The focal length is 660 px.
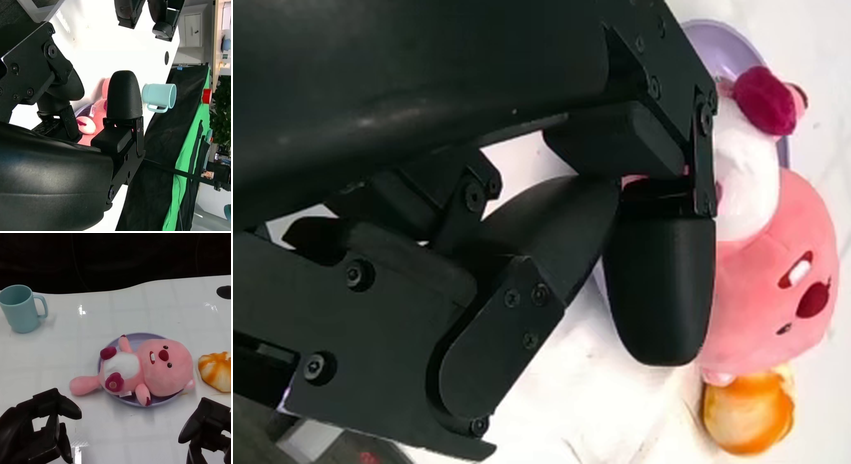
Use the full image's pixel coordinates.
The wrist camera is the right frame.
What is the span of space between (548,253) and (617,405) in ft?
1.02

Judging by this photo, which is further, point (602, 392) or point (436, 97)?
point (602, 392)

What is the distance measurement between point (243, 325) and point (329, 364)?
0.043 ft

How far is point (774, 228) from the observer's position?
32.4 cm

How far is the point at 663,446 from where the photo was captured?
445mm

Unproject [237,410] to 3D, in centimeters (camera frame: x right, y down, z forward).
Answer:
(-42.5, 25.1, 95.5)

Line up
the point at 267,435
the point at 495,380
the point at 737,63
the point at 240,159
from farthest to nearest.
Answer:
the point at 267,435 → the point at 737,63 → the point at 495,380 → the point at 240,159

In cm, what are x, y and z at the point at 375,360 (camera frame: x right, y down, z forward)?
(-2.3, 1.8, 9.2)

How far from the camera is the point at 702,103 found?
14.8cm

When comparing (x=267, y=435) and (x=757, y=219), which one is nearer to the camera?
(x=757, y=219)

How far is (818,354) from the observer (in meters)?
0.60

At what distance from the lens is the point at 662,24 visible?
0.429 feet

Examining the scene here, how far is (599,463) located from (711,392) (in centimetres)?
10.6

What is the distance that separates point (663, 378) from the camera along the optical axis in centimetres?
43.4

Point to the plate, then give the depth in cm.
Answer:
(720, 36), 40.2 cm

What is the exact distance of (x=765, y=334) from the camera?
33.1cm

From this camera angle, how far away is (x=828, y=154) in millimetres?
561

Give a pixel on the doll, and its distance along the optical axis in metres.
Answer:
(784,276), 0.321 metres
